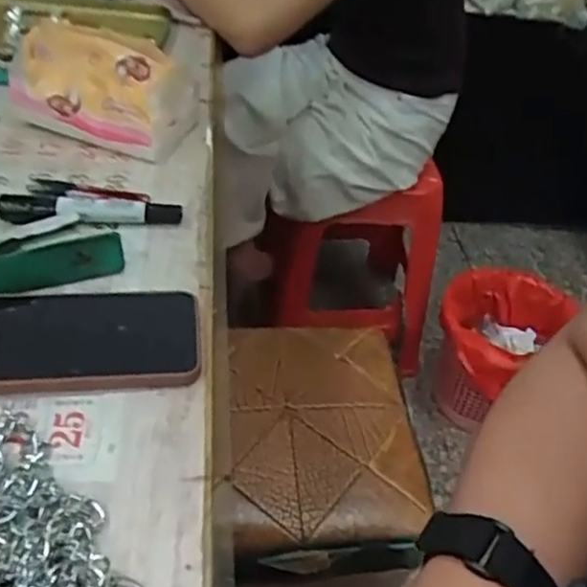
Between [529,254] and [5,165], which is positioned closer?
[5,165]

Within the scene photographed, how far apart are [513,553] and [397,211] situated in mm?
925

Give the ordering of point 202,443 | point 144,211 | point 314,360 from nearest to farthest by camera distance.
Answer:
point 202,443
point 144,211
point 314,360

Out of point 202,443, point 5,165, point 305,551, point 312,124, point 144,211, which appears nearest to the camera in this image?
point 202,443

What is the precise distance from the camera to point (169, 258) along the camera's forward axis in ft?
1.671

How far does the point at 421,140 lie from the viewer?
1.099 metres

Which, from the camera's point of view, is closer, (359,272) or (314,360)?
(314,360)

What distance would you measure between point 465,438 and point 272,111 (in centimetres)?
77.0

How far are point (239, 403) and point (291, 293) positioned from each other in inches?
20.06

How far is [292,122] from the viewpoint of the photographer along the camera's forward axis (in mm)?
1052

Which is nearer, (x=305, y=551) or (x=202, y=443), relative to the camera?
(x=202, y=443)

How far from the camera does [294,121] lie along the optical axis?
1060mm

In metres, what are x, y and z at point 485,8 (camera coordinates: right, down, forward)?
(0.467, -0.692, 1.578)

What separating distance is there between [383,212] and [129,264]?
28.82 inches

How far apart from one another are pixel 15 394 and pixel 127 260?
0.446ft

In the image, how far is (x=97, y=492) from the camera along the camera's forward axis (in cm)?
36.5

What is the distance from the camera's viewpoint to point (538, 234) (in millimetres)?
1861

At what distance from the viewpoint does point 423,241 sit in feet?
4.150

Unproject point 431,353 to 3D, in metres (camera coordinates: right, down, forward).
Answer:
(0.313, 0.137, 1.487)

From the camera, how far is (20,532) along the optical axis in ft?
1.088

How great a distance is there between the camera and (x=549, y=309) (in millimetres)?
1301

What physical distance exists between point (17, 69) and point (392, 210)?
71.0 cm

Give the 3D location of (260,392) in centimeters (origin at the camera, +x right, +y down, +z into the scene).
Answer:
(-4.3, 13.0, 87.1)
